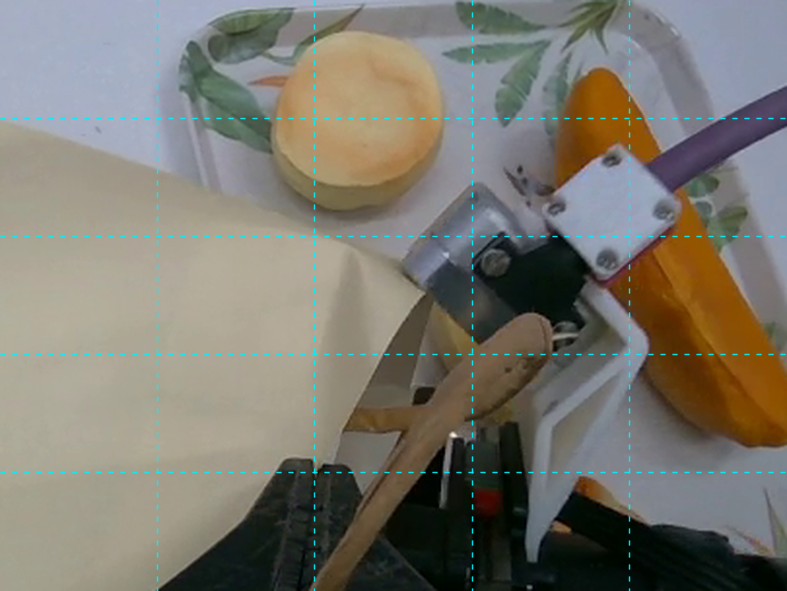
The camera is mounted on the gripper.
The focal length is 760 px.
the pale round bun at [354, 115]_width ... 7.5 centimeters.
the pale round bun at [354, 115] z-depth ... 33.8 centimeters.
